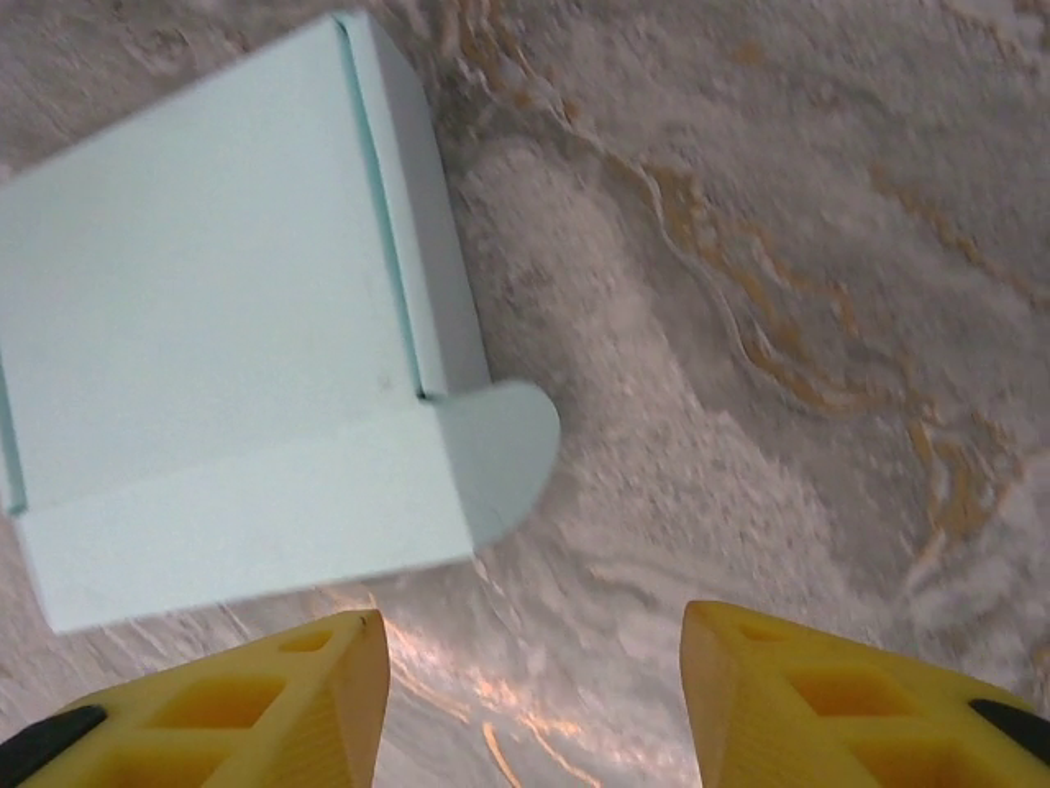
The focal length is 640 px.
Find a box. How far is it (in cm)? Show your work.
Pixel: (214, 329)
Edge pixels: (136, 117), (329, 581)
Apparent span = √((329 - 136)² + (581 - 117)²) = 503 px
Real span ≈ 14.2 cm
Depth = focal length · real span / apparent span = 640 · 14.2 / 503 = 18.1 cm
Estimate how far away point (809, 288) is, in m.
0.17
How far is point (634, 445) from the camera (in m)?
0.18
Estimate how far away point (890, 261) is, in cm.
15.9
